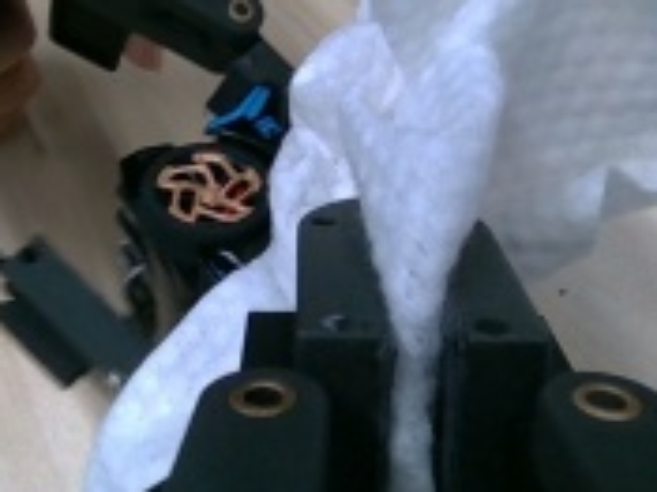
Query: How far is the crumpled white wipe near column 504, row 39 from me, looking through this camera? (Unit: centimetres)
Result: around 9.0 cm
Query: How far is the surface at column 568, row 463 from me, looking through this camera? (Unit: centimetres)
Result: around 6.3 cm
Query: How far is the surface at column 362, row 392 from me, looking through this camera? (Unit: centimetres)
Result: around 7.4 cm
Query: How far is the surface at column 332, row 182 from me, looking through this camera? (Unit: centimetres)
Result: around 10.0 cm
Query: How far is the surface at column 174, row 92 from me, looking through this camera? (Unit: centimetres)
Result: around 23.8 cm
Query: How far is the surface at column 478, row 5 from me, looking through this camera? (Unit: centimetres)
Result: around 9.0 cm
